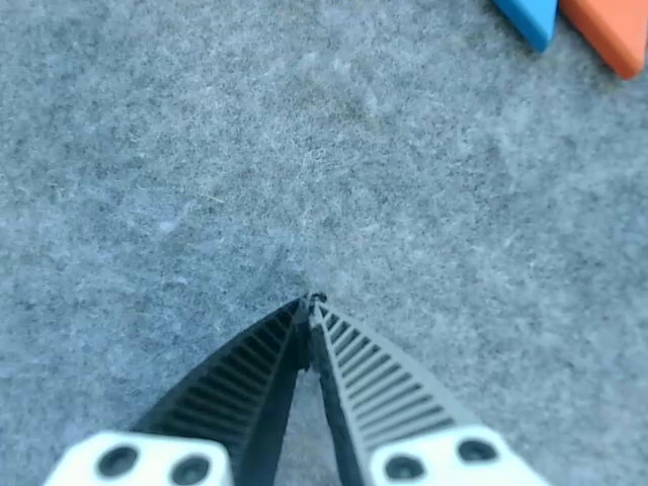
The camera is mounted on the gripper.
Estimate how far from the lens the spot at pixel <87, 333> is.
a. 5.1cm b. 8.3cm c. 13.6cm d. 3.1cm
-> c. 13.6cm
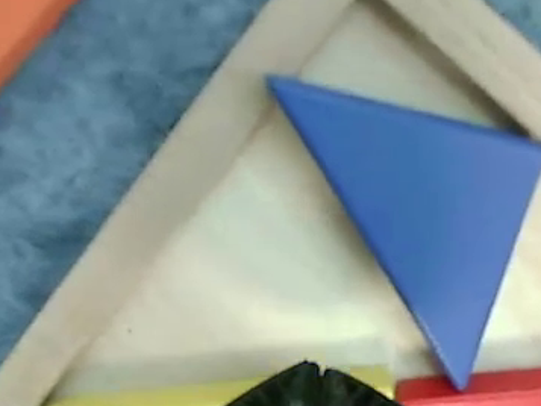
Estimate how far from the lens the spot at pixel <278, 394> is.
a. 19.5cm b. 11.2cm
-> b. 11.2cm
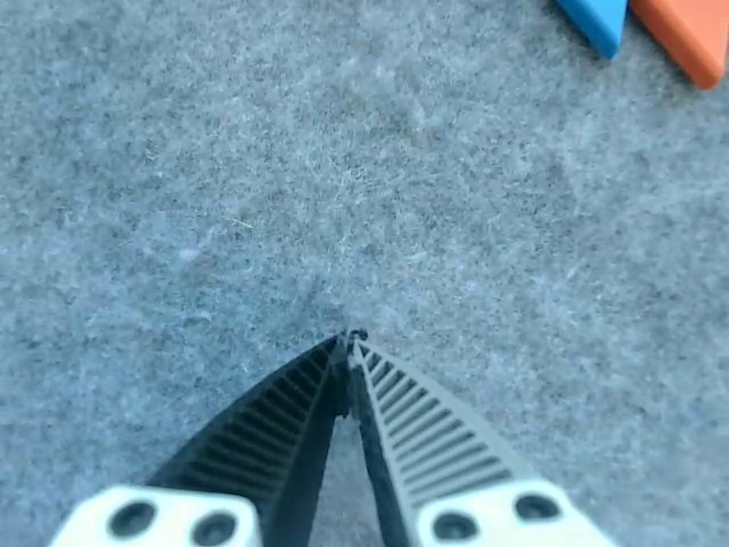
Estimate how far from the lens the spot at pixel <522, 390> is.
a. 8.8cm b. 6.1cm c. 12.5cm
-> c. 12.5cm
